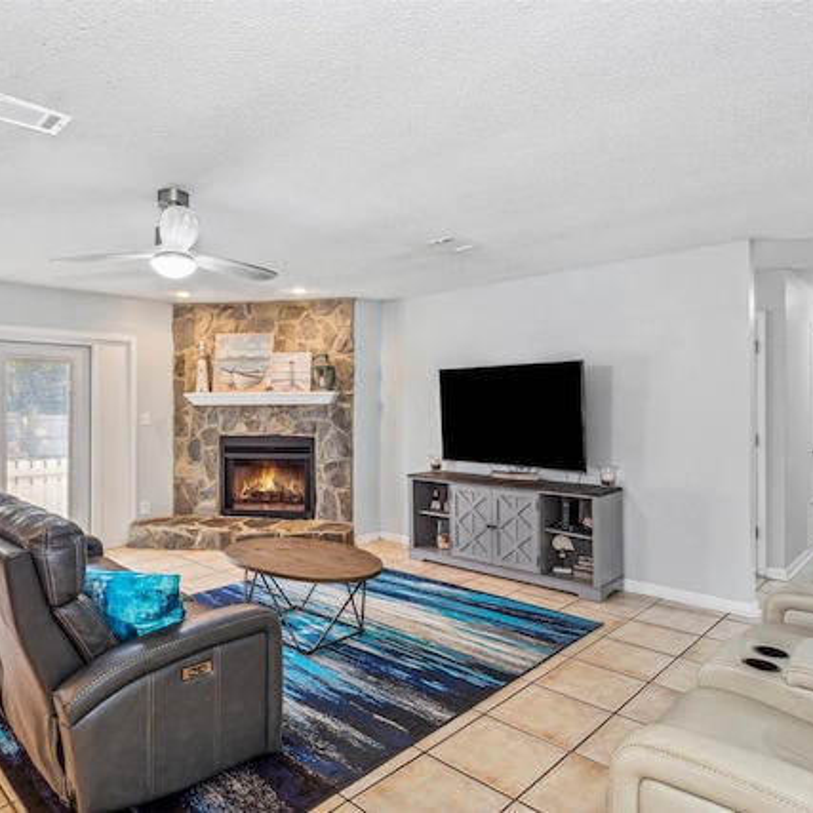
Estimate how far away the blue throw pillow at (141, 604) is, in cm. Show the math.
Opposite edges: (87, 595), (182, 595)
Physical size ≈ 33.6 cm
Size in pixels = 182 − 87 = 95 px
Focal length ≈ 610 px
Distance = focal length × physical size ÷ size in pixels = 610 × 33.6 ÷ 95 = 215.7 cm
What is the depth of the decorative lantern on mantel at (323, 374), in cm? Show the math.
Opposite edges: (324, 353), (325, 390)
Physical size ≈ 36.3 cm
Size in pixels = √((325 − 324)² + (390 − 353)²) = 37 px
Distance = focal length × physical size ÷ size in pixels = 610 × 36.3 ÷ 37 = 598.5 cm
